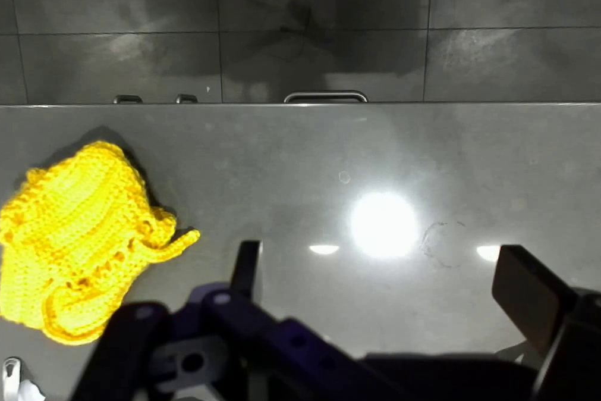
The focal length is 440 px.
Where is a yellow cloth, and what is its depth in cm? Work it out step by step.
Pixel: (82, 234)
Endpoints: (19, 190), (123, 296)
Apparent size = √((123 − 19)² + (296 − 190)²) = 148 px
Real size ≈ 13.7 cm
Depth = focal length × real size / apparent size = 440 × 13.7 / 148 = 40.7 cm
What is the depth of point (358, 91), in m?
1.29
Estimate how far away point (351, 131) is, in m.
0.43
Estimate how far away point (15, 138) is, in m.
0.44
